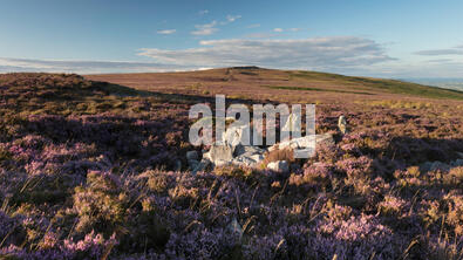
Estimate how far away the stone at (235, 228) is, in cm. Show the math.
Edges: (231, 221), (241, 239)
Physical span ≈ 34.8 cm
Span in pixels = √((241 − 231)² + (239 − 221)²) = 21 px
Focal length ≈ 240 px
Depth = focal length × physical span ÷ span in pixels = 240 × 34.8 ÷ 21 = 397.7 cm
